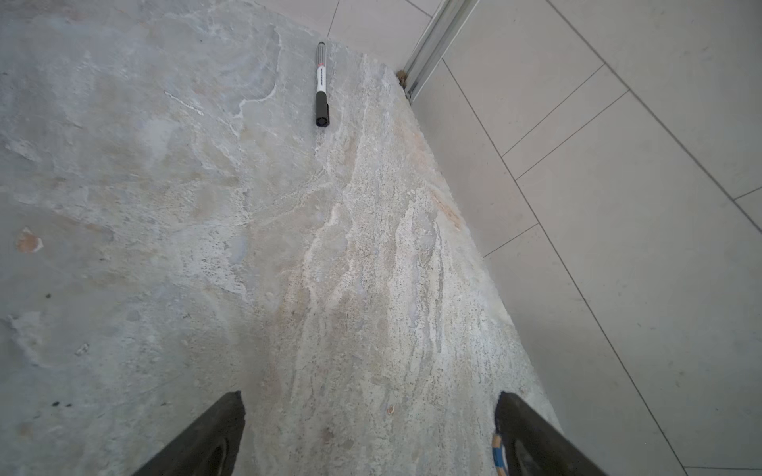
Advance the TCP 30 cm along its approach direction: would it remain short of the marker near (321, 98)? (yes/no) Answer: No
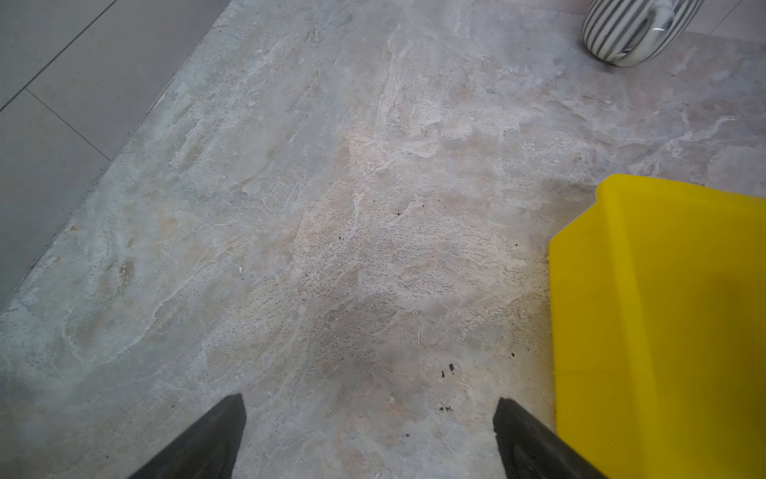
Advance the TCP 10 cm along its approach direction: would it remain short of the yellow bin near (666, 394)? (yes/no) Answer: No
